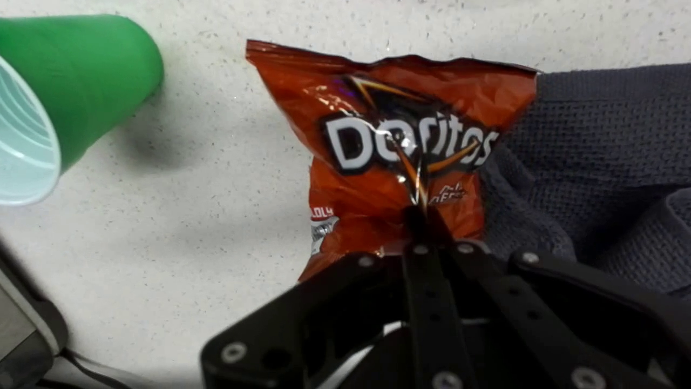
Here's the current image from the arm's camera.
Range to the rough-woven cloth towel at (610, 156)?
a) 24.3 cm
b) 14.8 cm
a)
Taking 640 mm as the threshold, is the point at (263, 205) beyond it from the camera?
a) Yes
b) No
b)
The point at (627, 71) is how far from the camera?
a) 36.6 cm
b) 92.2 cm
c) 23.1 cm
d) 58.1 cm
c)
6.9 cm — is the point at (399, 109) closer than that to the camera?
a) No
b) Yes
a)
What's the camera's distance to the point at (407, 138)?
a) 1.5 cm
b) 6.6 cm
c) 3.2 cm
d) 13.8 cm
d)
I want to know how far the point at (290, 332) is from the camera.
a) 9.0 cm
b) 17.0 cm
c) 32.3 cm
a)
